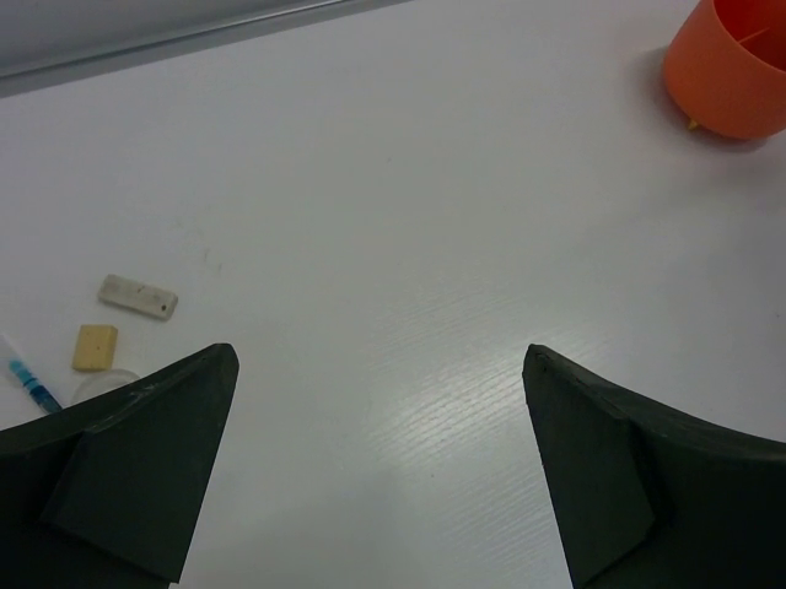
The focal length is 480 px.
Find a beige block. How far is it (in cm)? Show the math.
Location: (93, 346)
Edge pixels: (90, 372), (99, 325)
Apparent size = √((99 − 90)² + (372 − 325)²) = 48 px
True size ≈ 3.4 cm
Depth = focal length × true size ÷ apparent size = 480 × 3.4 ÷ 48 = 34.0 cm
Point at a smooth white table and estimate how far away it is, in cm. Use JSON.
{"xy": [405, 184], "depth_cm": 42.6}
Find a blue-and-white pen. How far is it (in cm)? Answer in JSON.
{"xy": [28, 379], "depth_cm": 32.9}
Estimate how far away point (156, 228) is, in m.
0.39
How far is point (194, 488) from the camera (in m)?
0.12
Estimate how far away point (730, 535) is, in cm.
6.1
